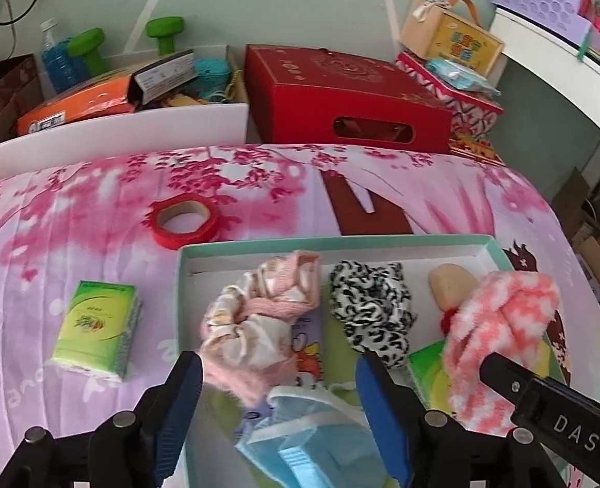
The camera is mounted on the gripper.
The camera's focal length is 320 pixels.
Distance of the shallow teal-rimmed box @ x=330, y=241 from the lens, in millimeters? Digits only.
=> 240
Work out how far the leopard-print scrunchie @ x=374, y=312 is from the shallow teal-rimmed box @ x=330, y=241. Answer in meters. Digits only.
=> 0.071
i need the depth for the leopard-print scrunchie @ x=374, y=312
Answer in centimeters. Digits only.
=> 18.8
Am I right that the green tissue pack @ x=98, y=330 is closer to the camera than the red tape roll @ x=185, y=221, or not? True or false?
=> True
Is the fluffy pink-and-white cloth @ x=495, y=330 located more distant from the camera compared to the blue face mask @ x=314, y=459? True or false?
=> True
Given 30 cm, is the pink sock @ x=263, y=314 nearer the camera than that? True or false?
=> True
